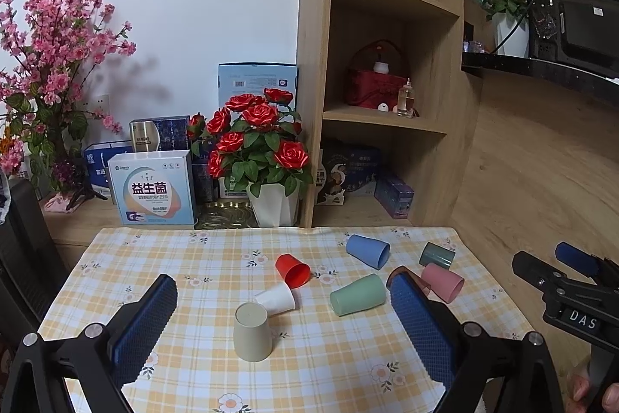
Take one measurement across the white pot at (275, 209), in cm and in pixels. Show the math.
Real size ≈ 12.9 cm
Edge pixels: (252, 206), (298, 204)
Size in pixels = √((298 − 252)² + (206 − 204)²) = 46 px
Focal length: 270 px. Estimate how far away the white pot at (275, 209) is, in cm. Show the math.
Depth = focal length × real size ÷ size in pixels = 270 × 12.9 ÷ 46 = 75.7 cm
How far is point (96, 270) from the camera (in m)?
0.54
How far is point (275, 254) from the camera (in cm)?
66.2
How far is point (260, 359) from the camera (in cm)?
39.1
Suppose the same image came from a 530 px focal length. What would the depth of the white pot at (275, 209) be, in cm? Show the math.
Depth = focal length × real size ÷ size in pixels = 530 × 12.9 ÷ 46 = 148.6 cm
